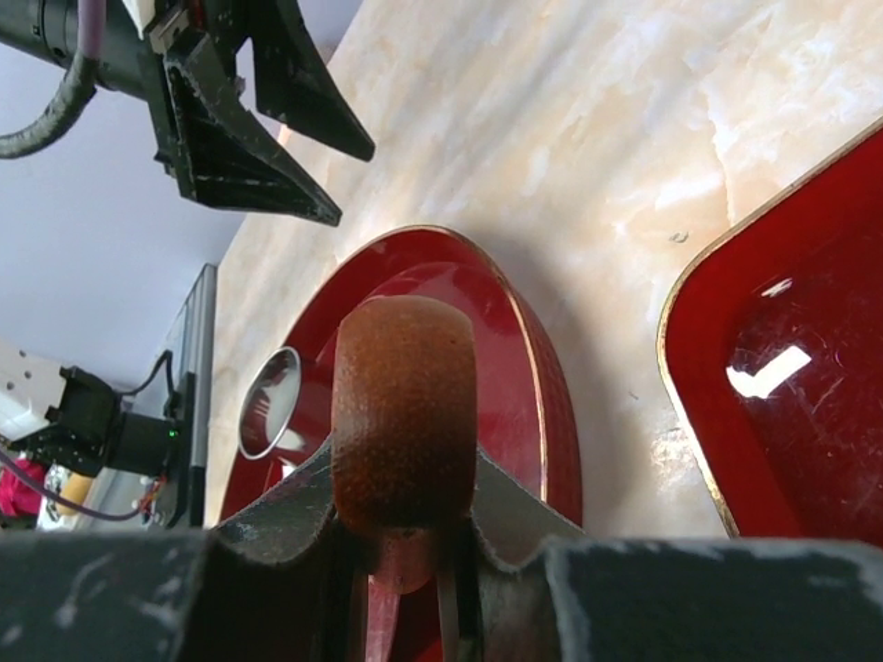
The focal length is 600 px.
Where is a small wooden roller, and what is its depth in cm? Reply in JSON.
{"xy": [404, 359], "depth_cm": 7.1}
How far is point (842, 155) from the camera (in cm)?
14.3
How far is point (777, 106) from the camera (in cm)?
18.7
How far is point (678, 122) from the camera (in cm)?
21.9
